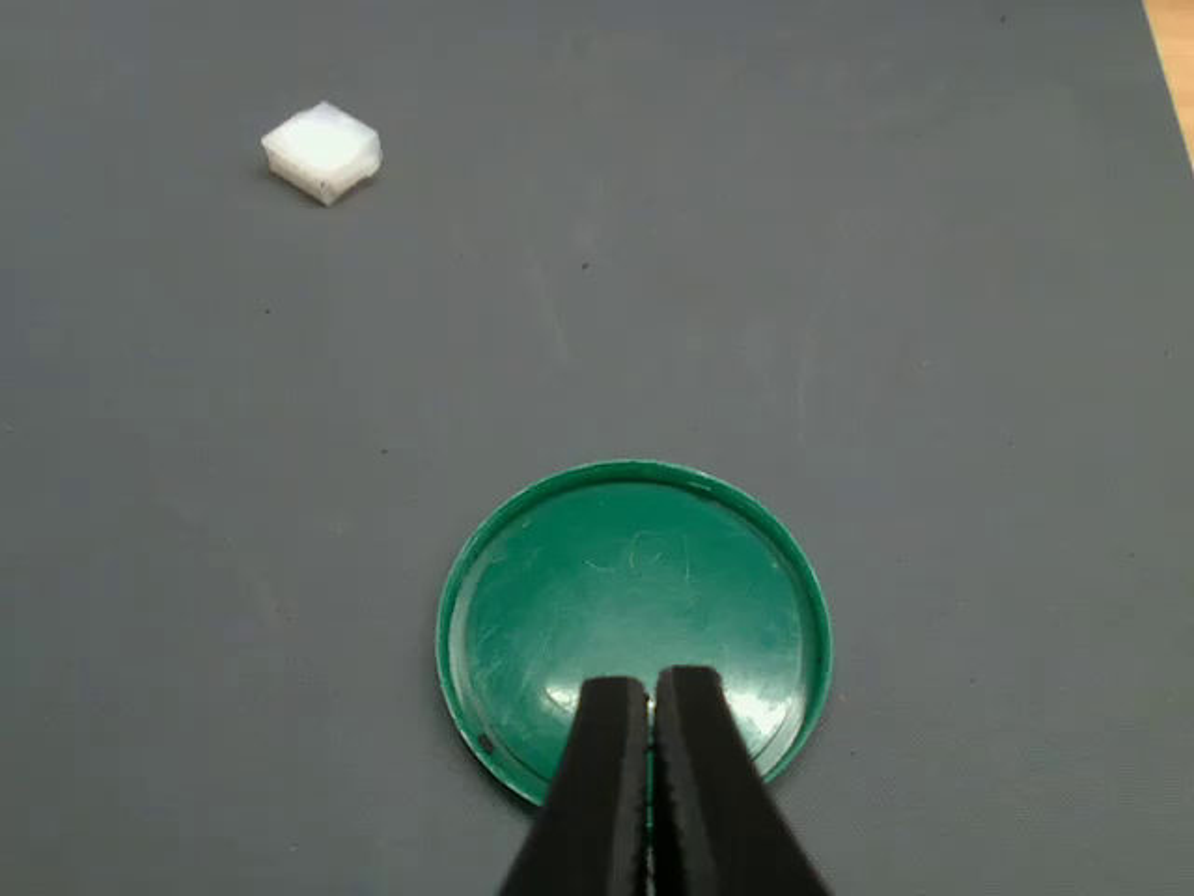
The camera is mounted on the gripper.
The physical width of the tiny white plastic block at (325, 150) comes out to 0.028 meters.
The real-world distance between the green lid at (624, 568) and the tiny white plastic block at (325, 150) is approximately 0.158 meters.
The green lid at (624, 568) has a depth from the camera of 0.266 meters.
